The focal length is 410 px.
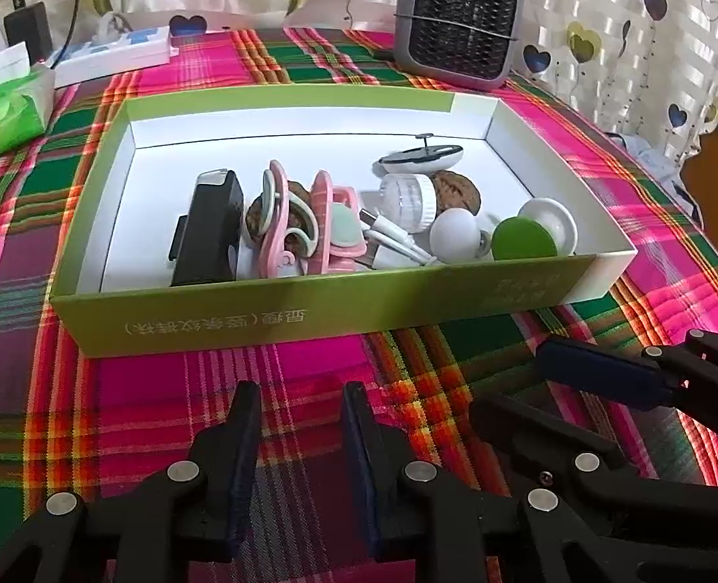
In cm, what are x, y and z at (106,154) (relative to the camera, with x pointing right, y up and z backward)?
(-11.5, 6.5, -15.4)

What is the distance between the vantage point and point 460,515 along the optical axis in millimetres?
67

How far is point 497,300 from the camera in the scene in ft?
0.510

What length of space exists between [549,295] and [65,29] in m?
0.543

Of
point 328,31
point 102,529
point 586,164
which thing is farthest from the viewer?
point 328,31

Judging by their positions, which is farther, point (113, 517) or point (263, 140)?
point (263, 140)

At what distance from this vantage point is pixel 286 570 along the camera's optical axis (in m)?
0.093

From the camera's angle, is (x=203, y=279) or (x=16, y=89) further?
(x=16, y=89)

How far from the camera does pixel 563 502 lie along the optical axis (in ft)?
0.223

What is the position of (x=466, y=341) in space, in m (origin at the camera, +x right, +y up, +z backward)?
(0.043, -0.019, -0.156)

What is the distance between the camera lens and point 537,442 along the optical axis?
0.104 metres

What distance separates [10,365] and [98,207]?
7.6 cm

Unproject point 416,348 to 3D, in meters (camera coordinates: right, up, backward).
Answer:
(0.022, -0.021, -0.150)

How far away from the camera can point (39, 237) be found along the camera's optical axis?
153 mm

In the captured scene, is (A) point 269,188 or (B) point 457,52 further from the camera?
(B) point 457,52

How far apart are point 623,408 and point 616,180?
230 mm

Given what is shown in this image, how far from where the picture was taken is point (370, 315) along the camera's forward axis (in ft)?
0.457

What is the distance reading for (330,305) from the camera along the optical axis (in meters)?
0.129

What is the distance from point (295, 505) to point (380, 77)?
348mm

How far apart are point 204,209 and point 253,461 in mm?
94

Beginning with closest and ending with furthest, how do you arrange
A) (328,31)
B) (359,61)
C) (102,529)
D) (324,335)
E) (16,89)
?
1. (102,529)
2. (324,335)
3. (16,89)
4. (359,61)
5. (328,31)

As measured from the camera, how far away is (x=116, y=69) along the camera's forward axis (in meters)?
0.295

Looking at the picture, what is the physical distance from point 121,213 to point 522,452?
0.637 ft
